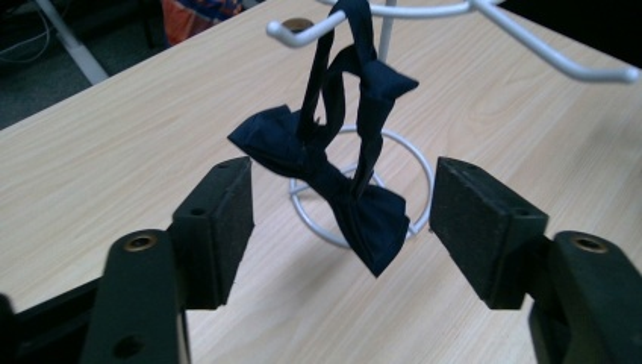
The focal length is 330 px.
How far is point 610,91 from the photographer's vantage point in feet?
1.280

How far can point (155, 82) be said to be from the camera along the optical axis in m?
0.392

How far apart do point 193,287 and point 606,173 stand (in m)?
0.403

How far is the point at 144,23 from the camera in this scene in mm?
1281

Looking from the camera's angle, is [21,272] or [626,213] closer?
[21,272]

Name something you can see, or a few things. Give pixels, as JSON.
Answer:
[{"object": "bow tie", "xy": [333, 182]}]

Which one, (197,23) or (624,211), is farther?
(197,23)

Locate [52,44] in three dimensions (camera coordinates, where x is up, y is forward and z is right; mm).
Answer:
(570, 1352, -1115)

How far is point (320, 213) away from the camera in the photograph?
0.979 ft

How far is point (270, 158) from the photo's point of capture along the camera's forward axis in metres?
0.165

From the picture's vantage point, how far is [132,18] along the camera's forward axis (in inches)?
56.71

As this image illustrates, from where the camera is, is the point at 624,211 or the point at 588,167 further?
the point at 588,167

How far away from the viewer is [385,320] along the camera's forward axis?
25.0cm

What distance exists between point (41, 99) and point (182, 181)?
128.6 cm

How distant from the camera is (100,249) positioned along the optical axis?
0.917 feet

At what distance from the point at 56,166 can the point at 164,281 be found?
35.6 centimetres

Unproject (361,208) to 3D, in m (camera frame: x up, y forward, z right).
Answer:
(-0.015, 0.191, 0.023)

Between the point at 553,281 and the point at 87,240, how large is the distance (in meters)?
0.333
